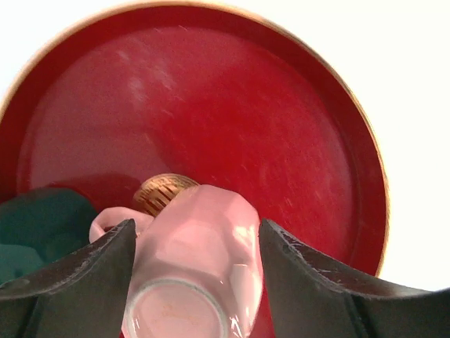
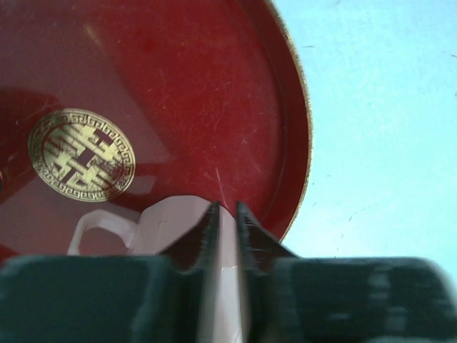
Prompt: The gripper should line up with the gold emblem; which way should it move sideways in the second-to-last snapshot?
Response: left

